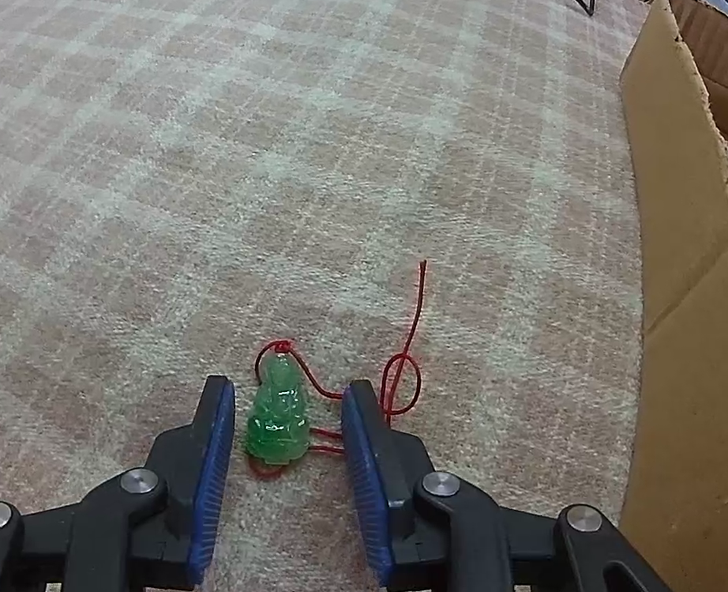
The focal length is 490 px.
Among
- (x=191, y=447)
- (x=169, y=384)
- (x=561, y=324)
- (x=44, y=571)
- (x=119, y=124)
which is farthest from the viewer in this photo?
(x=119, y=124)

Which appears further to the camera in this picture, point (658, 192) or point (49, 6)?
point (49, 6)

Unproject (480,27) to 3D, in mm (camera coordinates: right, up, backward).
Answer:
(67, 139, -225)

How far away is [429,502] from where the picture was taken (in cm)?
7.5

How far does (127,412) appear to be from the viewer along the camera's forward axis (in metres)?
0.123

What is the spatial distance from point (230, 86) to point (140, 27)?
80 mm

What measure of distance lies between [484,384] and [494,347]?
0.012 metres

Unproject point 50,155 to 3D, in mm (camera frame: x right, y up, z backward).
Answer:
(-126, 57, -162)

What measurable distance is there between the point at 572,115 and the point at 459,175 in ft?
0.255

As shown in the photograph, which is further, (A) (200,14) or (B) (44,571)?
(A) (200,14)

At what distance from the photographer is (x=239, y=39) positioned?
0.203 m

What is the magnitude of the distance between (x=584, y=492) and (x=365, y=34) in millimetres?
211

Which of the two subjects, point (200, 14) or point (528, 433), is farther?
point (200, 14)

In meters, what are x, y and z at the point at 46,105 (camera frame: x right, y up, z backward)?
(-0.143, 0.087, -0.176)

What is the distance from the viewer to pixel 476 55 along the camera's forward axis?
21.2cm

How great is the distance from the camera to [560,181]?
0.177 meters

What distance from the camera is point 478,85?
0.656 feet

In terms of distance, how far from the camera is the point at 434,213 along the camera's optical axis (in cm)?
16.3

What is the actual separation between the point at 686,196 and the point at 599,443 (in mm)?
81

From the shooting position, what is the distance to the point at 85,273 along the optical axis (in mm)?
140

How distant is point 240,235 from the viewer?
15.2cm

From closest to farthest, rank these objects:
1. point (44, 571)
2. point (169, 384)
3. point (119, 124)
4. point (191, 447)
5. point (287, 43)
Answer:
point (44, 571)
point (191, 447)
point (169, 384)
point (119, 124)
point (287, 43)

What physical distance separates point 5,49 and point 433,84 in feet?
0.785
